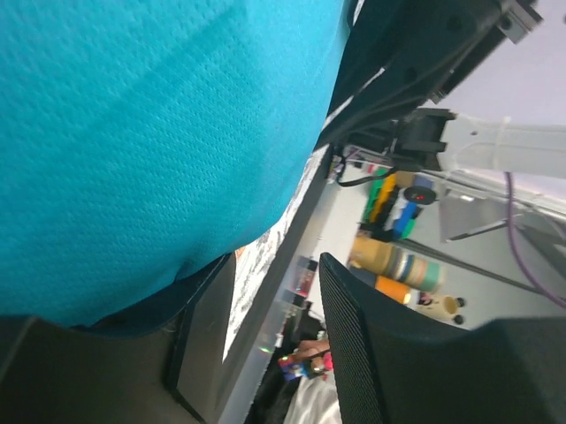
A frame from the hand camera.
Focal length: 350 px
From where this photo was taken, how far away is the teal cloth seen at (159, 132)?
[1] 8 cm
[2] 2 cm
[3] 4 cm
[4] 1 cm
1
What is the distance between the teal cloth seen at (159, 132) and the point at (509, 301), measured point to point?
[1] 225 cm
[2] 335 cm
2
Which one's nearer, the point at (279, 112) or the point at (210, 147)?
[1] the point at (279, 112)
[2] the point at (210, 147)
2
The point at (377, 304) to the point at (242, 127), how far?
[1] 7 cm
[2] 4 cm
1
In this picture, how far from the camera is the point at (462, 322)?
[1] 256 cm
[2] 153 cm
1
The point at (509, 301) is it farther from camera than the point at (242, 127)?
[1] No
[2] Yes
2
